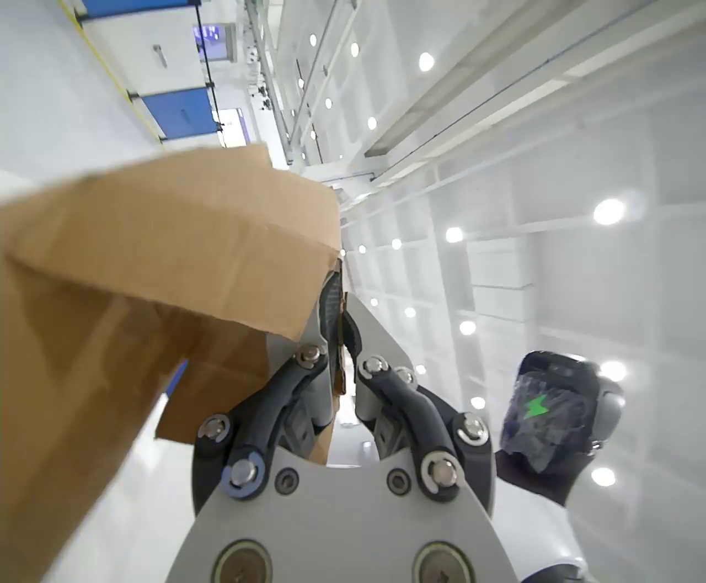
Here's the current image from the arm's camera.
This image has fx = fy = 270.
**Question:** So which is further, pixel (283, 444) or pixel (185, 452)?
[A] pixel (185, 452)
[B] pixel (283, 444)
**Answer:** [A] pixel (185, 452)

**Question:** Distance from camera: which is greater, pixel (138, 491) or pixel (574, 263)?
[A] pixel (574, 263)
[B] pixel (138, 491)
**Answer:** [A] pixel (574, 263)

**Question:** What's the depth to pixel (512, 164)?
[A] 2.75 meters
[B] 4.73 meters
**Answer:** [B] 4.73 meters

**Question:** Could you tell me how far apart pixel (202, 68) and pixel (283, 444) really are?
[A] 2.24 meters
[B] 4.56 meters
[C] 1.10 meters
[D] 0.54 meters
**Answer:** [B] 4.56 meters

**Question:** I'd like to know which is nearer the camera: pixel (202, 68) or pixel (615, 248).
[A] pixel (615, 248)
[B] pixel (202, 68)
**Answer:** [B] pixel (202, 68)

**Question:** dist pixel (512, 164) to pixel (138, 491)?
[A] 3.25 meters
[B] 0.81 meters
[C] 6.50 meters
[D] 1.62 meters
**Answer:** [C] 6.50 meters

